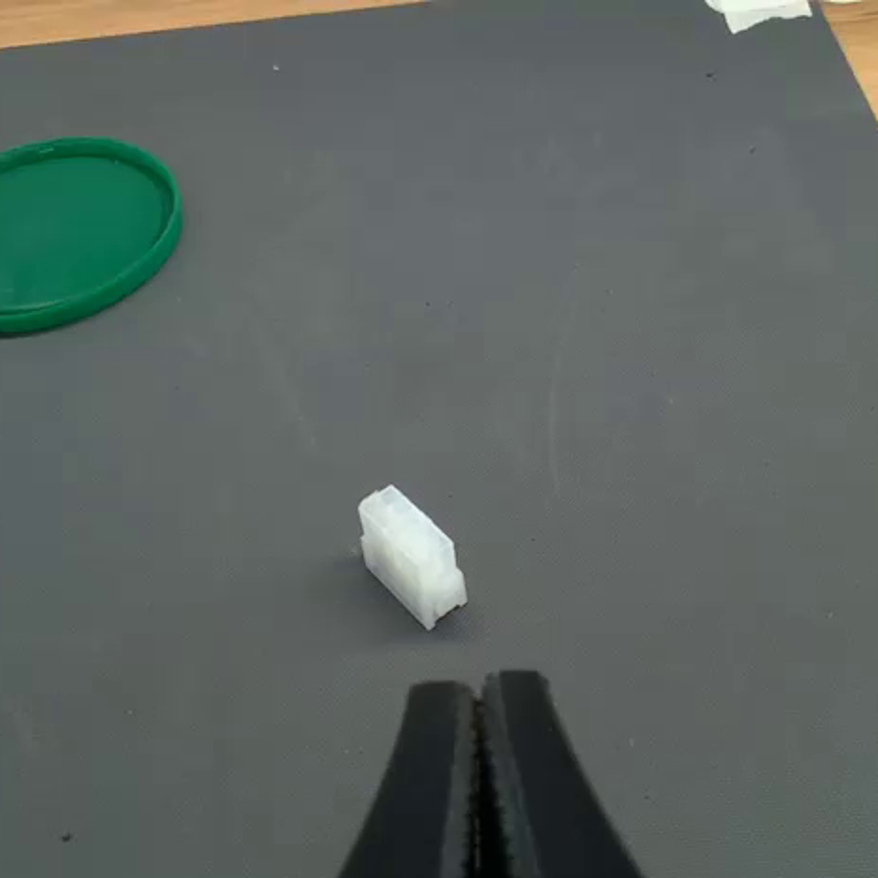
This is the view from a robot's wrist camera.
breadth of the tiny white terminal @ column 409, row 554 (inches): 1.3
farther item, the tiny white terminal @ column 409, row 554 vs the green lid @ column 42, row 230: green lid
